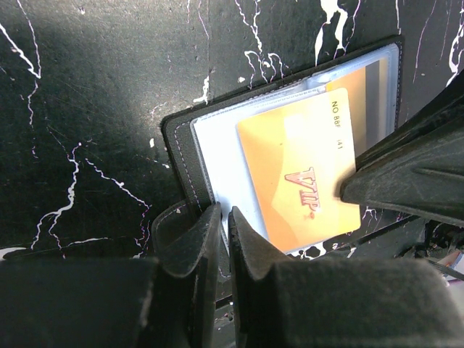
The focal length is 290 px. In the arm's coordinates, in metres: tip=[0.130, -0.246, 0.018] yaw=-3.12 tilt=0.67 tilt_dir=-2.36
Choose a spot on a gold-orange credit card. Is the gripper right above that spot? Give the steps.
Gold-orange credit card: pixel (299, 148)
Spot straight below the gripper: (217, 206)
Gap right in the picture ≈ 0.036 m
Gap up in the picture ≈ 0.033 m
Picture right, in the arm's axes = (cos(yaw), sin(yaw)) = (cos(-3.12), sin(-3.12)) = (-1.000, -0.022)
Picture up, in the arm's axes = (-sin(yaw), cos(yaw)) = (0.022, -1.000)
Move = gap right * picture right + gap up * picture up = 0.036 * (-1.000, -0.022) + 0.033 * (0.022, -1.000) = (-0.035, -0.034) m
New position = tip + move = (0.130, -0.246) + (-0.035, -0.034) = (0.095, -0.280) m
Distance to move = sqrt((-0.035)^2 + (-0.034)^2) = 0.049 m
Lined up (within 0.02 m)? 0.049 >= 0.02, so no
